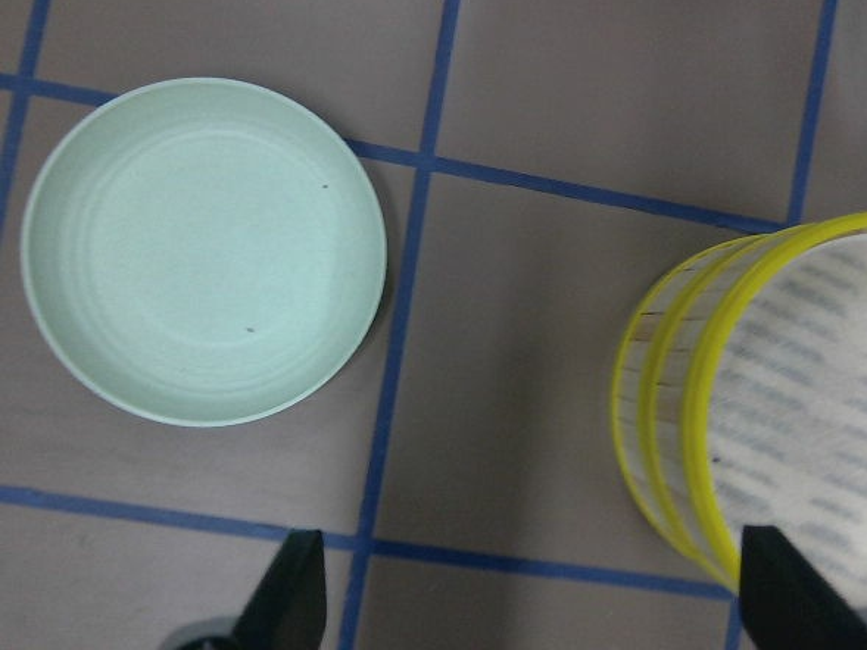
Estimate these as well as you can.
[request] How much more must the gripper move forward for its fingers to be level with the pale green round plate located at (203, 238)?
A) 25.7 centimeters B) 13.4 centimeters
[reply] A)
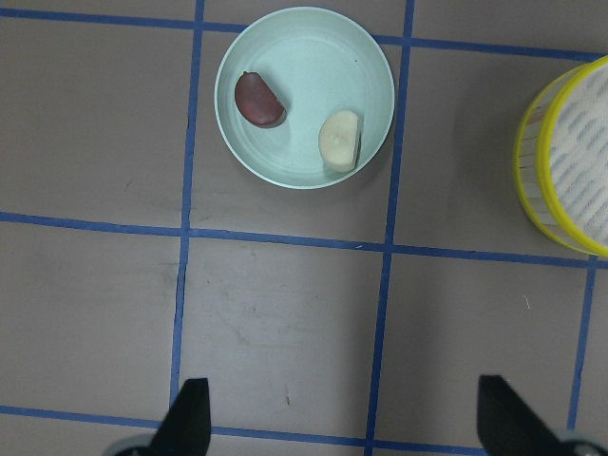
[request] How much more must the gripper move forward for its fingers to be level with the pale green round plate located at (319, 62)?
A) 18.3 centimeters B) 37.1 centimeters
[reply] B)
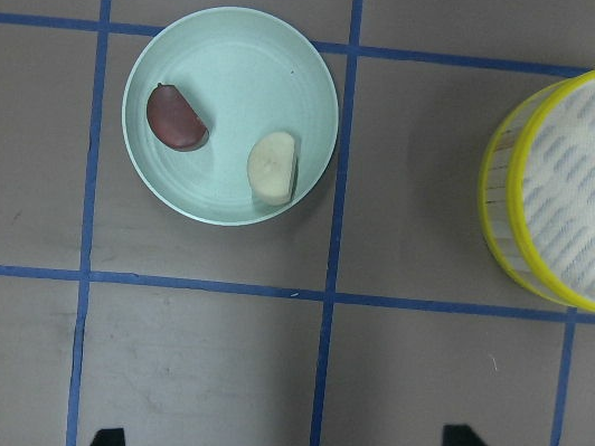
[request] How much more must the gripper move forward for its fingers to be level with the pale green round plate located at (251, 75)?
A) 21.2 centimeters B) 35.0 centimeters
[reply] B)
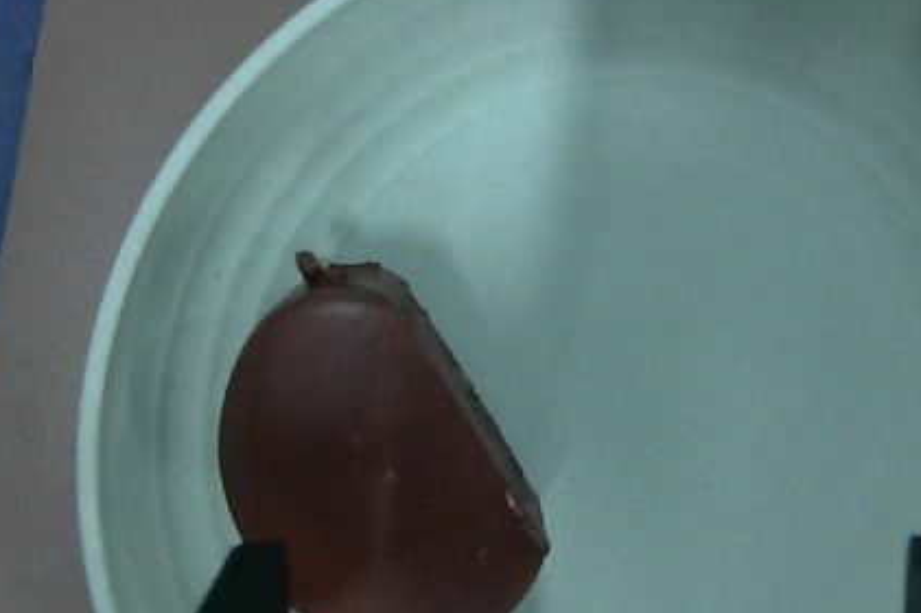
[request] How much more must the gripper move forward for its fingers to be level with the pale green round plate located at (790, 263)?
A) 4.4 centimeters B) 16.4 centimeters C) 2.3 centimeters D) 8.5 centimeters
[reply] A)
